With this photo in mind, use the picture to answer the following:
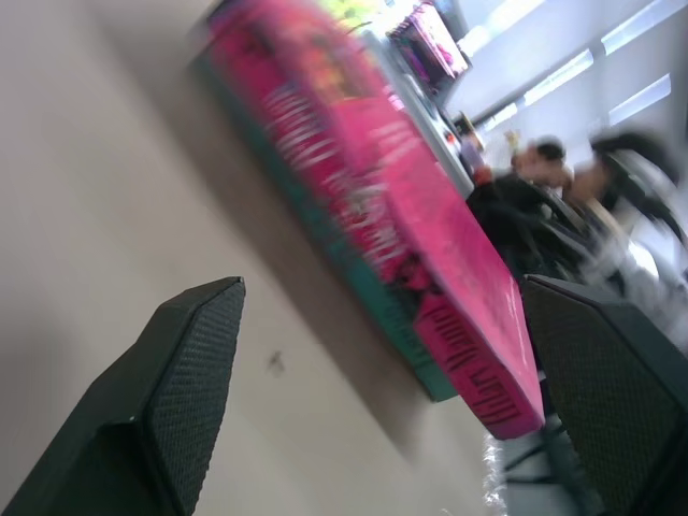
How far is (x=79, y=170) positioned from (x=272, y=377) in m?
0.086

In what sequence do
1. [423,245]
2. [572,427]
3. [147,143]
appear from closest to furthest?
[572,427]
[147,143]
[423,245]

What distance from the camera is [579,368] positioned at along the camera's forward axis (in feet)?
0.253

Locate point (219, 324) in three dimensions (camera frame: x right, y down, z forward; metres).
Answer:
(-0.025, 0.013, 0.085)

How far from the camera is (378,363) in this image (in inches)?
8.30

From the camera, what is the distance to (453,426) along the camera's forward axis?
0.253 metres

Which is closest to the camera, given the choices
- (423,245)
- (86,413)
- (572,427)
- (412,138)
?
(86,413)

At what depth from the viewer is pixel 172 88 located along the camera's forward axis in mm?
172

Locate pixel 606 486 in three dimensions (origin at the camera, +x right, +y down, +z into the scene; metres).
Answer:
(0.043, 0.038, 0.069)

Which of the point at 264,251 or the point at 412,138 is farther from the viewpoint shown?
the point at 412,138

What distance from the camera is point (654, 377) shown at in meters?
0.060

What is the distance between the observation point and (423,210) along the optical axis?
228 mm

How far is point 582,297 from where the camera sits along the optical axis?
79 mm

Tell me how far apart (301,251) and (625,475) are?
0.498ft

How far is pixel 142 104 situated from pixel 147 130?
0.039ft

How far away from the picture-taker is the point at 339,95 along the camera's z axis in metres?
0.214

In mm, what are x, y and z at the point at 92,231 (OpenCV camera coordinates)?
(-67, -7, 112)

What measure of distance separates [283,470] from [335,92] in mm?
170

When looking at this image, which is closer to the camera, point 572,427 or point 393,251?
point 572,427

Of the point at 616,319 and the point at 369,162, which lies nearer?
the point at 616,319

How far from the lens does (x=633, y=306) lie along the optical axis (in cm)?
7.4

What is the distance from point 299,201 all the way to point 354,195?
2.9cm

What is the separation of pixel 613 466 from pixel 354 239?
15.1 cm
